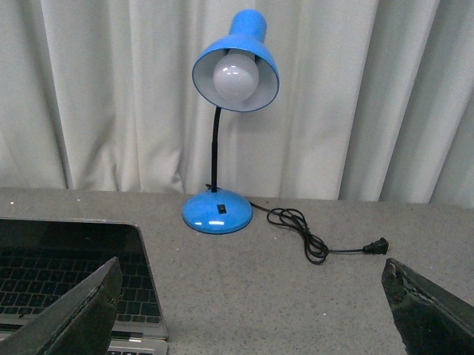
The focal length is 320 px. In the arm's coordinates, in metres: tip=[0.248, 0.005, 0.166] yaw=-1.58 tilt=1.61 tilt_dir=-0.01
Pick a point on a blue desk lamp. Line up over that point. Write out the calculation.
Blue desk lamp: pixel (236, 76)
Spot straight below the gripper: below the picture
Gap right in the picture ≈ 0.011 m
Gap up in the picture ≈ 0.343 m
Picture right, in the arm's axes = (cos(yaw), sin(yaw)) = (cos(-1.58), sin(-1.58)) = (-0.009, -1.000)
Picture up, in the arm's axes = (-sin(yaw), cos(yaw)) = (1.000, -0.009)
Move = gap right * picture right + gap up * picture up = 0.011 * (-0.009, -1.000) + 0.343 * (1.000, -0.009) = (0.343, -0.014) m
New position = tip + move = (0.248, 0.005) + (0.343, -0.014) = (0.591, -0.009) m
Length of the move = sqrt(0.343^2 + (-0.014)^2) = 0.343 m
Already lined up (within 0.02 m)? 0.343 >= 0.02, so no
